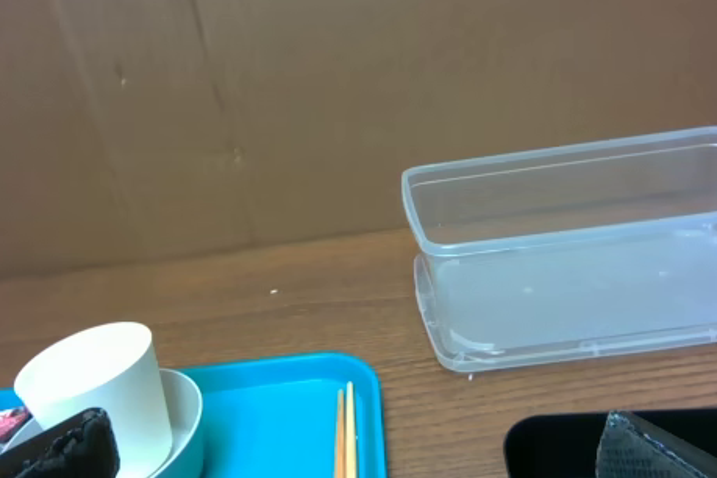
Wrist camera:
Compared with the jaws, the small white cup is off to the left.
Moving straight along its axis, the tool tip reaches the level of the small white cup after 7.5 inches.
